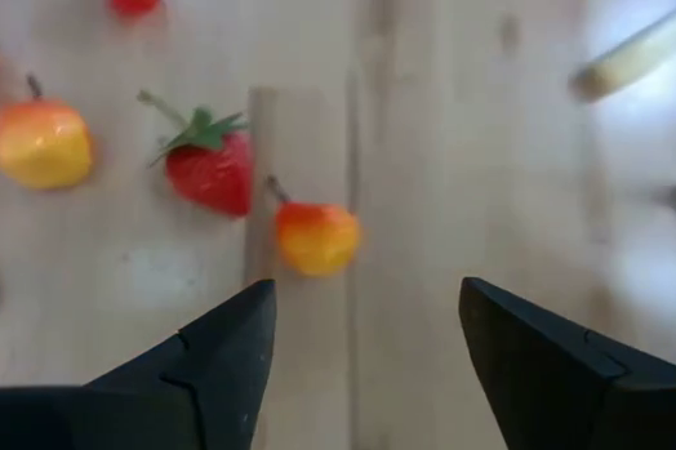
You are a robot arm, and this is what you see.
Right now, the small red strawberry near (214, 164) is 3.0 inches from the gripper tips.
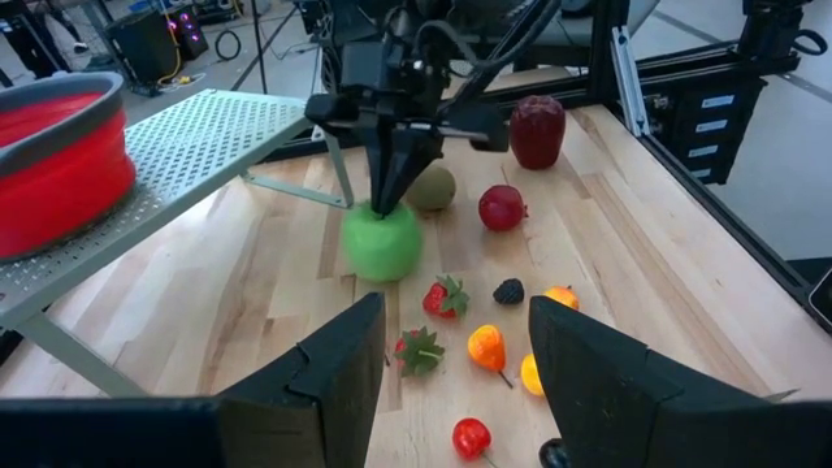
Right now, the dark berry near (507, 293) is 10.4 inches from the gripper tips.
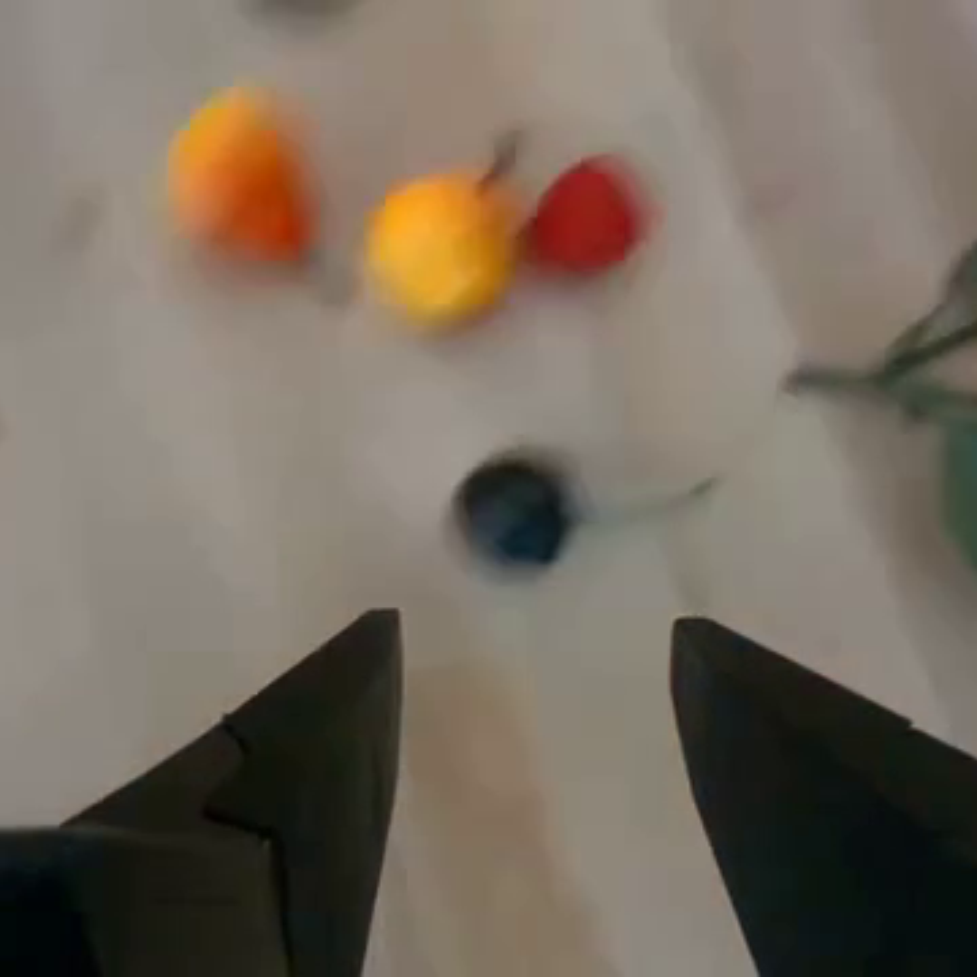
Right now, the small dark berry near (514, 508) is 2.7 inches from the gripper tips.
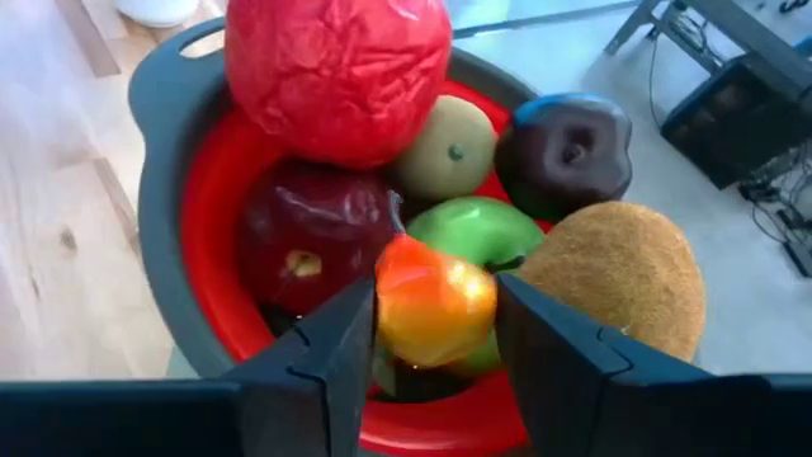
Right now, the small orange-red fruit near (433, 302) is 0.6 inches from the gripper tips.
